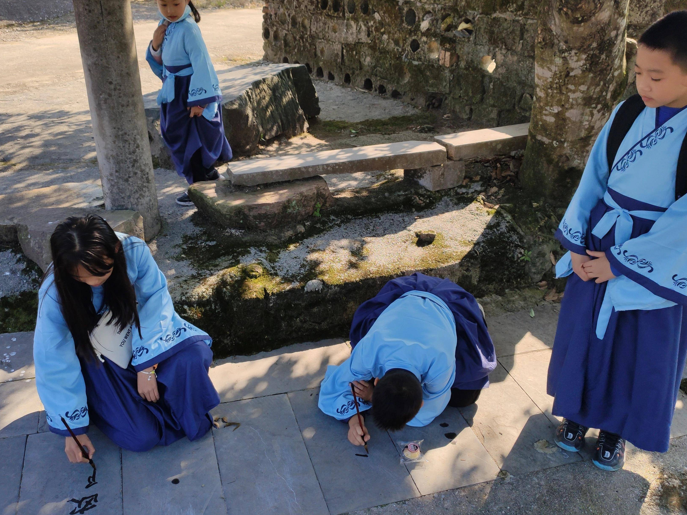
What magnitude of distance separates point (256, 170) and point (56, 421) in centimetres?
217

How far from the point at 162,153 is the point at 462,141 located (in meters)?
2.74

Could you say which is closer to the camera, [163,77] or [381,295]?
[381,295]

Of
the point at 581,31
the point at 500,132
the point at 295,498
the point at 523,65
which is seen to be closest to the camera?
the point at 295,498

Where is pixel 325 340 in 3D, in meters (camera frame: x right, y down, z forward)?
(-0.11, 0.52, 3.83)

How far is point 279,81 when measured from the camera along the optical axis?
6288 mm

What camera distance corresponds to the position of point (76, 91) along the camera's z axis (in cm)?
802

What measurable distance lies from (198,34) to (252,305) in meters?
2.06

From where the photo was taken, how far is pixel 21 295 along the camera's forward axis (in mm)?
3700

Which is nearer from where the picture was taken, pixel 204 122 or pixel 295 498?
pixel 295 498

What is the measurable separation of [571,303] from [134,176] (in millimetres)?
2770

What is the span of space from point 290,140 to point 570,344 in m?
4.32

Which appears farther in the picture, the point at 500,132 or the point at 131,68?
the point at 500,132

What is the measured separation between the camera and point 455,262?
13.2 feet

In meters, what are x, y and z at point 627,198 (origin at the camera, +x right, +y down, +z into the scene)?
(1.18, -0.25, 2.56)

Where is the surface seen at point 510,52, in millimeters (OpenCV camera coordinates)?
(1610, -1980, 5938)

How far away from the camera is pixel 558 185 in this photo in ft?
14.9

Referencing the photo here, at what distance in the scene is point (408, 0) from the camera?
279 inches

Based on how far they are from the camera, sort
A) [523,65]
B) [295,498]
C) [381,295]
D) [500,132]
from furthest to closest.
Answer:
[523,65], [500,132], [381,295], [295,498]

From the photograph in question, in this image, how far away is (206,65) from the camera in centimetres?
437

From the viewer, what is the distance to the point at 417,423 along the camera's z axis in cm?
304

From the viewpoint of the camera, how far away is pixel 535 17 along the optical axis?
18.4ft

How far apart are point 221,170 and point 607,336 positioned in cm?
320
